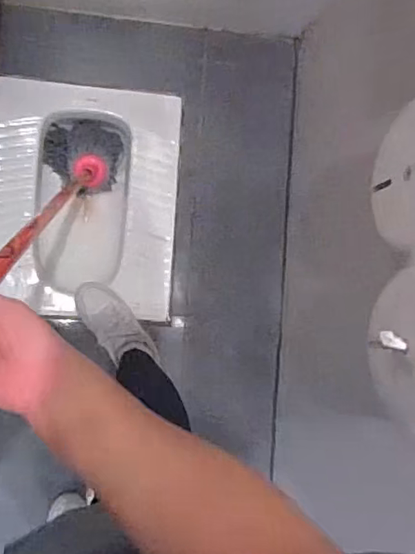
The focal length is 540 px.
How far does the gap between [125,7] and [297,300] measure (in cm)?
71.1

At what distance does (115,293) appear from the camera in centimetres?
113.5

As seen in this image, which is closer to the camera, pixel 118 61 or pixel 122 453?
pixel 122 453

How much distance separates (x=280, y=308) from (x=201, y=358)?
0.204 m

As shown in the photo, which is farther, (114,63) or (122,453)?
(114,63)

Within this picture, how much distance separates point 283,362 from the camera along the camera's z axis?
1208 mm

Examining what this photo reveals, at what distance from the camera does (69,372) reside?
1.248 feet

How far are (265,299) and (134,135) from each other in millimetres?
462

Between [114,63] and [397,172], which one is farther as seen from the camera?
[114,63]

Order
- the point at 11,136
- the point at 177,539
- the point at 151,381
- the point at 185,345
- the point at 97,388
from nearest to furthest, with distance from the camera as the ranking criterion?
the point at 177,539 < the point at 97,388 < the point at 151,381 < the point at 11,136 < the point at 185,345

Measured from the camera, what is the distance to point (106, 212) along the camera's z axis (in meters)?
1.244

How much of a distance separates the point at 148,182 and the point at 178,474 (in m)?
0.889

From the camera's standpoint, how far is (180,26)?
1.109m

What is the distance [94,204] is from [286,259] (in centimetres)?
45.1

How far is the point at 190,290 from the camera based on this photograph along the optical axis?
3.993 ft

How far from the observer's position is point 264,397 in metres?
1.204

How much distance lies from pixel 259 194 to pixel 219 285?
0.724ft

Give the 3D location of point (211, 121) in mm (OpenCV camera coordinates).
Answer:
(5, -345, 1210)

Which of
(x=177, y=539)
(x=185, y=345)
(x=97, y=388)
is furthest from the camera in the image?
(x=185, y=345)

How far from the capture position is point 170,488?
0.331 meters

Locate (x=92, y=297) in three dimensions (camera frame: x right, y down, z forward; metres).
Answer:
(-0.240, 0.042, 1.108)

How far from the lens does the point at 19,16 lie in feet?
3.448

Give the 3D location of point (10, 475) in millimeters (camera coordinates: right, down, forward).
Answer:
(-412, 414, 1099)
